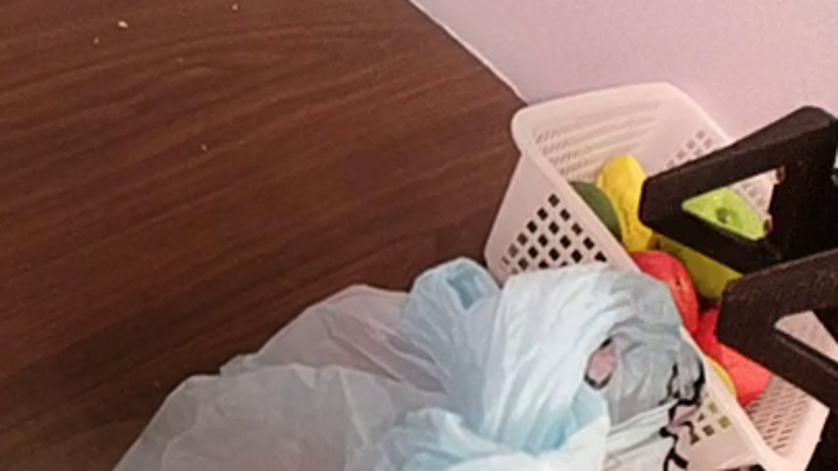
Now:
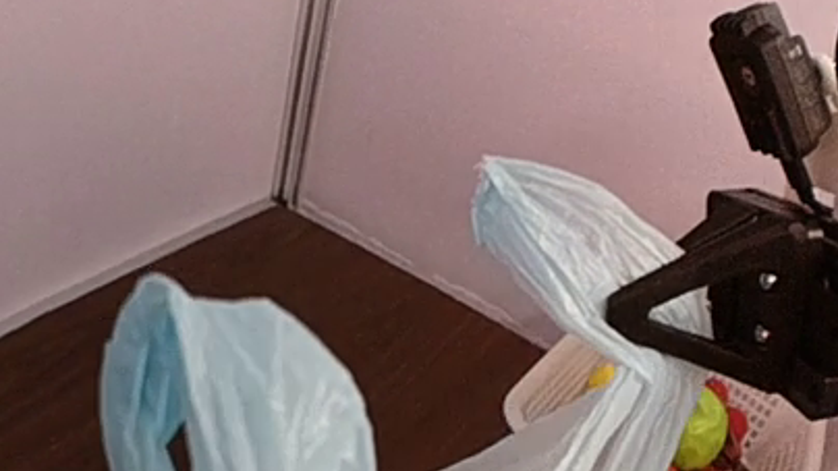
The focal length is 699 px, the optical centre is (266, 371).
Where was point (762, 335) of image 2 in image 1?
moved
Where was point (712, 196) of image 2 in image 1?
moved
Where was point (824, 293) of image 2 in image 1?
moved
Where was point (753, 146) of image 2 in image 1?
moved
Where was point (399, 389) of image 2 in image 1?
[377, 104]
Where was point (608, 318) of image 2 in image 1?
moved
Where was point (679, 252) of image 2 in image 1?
moved
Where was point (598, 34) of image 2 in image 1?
out of view
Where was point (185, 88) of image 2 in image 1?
out of view
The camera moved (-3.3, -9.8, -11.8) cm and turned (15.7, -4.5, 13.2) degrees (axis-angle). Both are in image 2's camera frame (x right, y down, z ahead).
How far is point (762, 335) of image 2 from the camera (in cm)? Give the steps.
Match in image 1: it moved, so can't triangulate
Depth by eye ≈ 21.4 cm
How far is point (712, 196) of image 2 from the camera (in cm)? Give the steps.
Match in image 1: it moved, so can't triangulate
Depth by eye ≈ 24.8 cm
